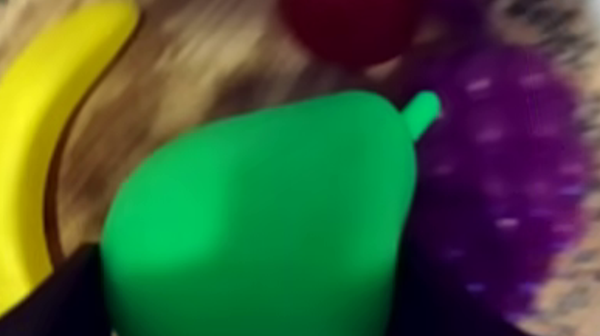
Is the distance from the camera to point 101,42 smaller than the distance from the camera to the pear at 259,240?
no
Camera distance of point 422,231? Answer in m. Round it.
0.17 m
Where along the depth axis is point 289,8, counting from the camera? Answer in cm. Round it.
19 cm
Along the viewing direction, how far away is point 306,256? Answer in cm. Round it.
11 cm
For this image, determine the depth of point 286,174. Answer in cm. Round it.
11 cm
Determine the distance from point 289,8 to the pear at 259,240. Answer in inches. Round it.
4 in
